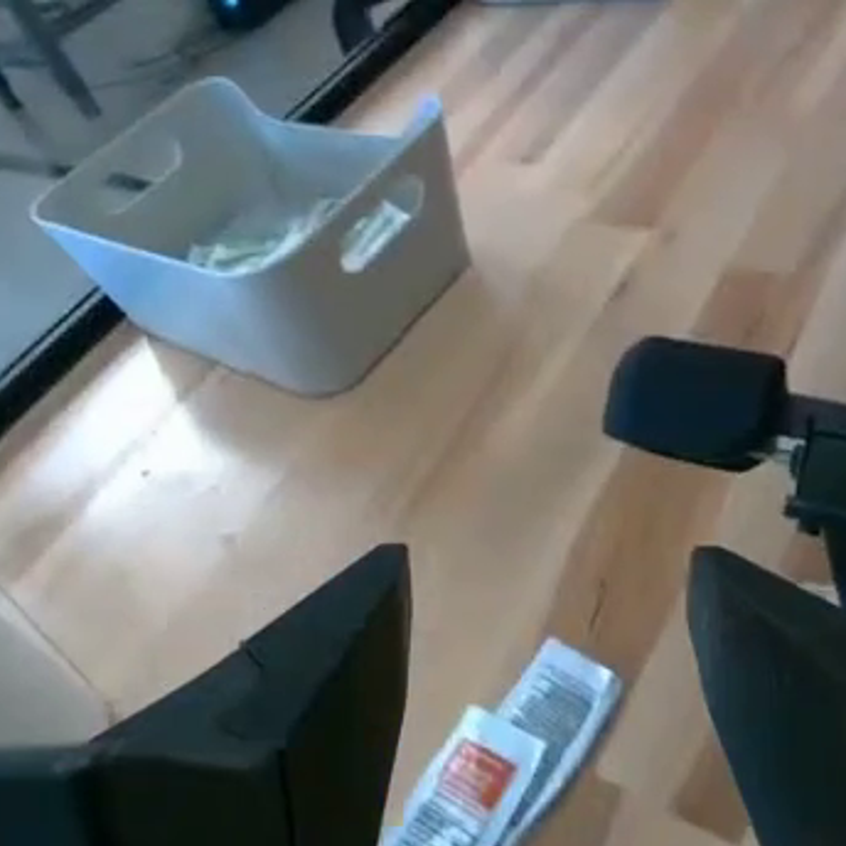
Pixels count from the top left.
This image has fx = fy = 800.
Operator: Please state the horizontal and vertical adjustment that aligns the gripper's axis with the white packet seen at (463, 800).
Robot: 18 mm left, 127 mm down.
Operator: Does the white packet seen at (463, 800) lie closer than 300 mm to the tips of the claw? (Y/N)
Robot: Y.
